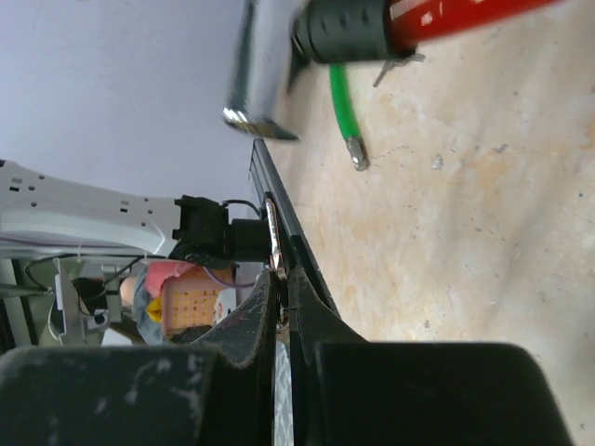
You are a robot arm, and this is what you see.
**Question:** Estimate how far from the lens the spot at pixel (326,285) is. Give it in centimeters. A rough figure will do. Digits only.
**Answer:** 36

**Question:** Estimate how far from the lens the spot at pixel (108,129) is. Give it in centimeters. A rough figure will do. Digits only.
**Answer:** 69

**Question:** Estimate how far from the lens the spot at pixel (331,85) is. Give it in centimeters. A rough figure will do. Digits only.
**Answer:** 34

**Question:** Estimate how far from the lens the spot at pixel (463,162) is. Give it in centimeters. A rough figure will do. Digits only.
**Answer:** 18

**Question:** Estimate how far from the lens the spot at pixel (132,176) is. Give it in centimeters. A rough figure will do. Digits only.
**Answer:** 75

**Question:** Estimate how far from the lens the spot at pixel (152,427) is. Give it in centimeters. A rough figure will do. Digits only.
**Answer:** 3

